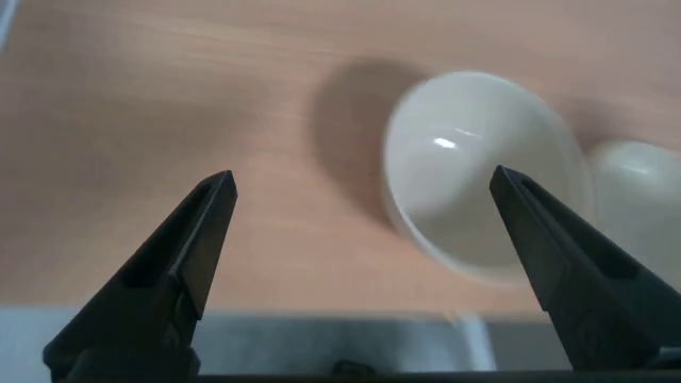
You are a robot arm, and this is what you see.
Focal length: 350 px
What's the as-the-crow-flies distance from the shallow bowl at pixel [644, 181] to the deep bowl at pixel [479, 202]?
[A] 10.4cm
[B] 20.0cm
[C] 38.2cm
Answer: [B]
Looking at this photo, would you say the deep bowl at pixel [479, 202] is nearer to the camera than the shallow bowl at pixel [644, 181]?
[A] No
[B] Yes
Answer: [B]
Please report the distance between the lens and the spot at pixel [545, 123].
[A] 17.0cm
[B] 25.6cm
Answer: [B]
